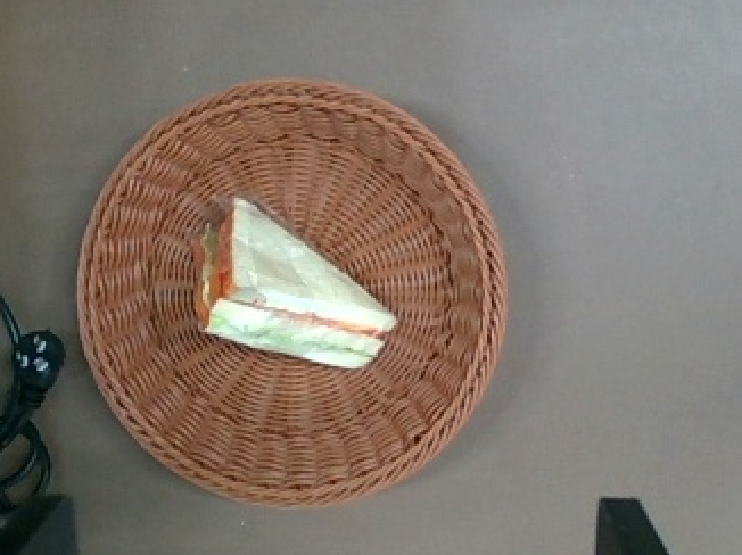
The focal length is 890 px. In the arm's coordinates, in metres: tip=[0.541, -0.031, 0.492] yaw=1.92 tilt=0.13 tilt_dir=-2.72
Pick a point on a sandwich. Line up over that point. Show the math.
Sandwich: pixel (285, 290)
Going straight down, the gripper lands at: (395, 276)
Offset right in the image ≈ -0.065 m
Offset up in the image ≈ 0.001 m
Image right, in the arm's axes = (cos(yaw), sin(yaw)) = (cos(1.92), sin(1.92)) = (-0.342, 0.940)
Image up, in the arm's axes = (-sin(yaw), cos(yaw)) = (-0.940, -0.342)
Move = offset right × image right + offset up × image up = -0.065 × (-0.342, 0.940) + 0.001 × (-0.940, -0.342) = (0.021, -0.061) m
Goal = tip + move = (0.541, -0.031) + (0.021, -0.061) = (0.562, -0.092) m
Distance to move = √(0.021² + (-0.061)²) = 0.065 m
Lined up to begin with (within 0.02 m)? 0.065 ≥ 0.02, so no
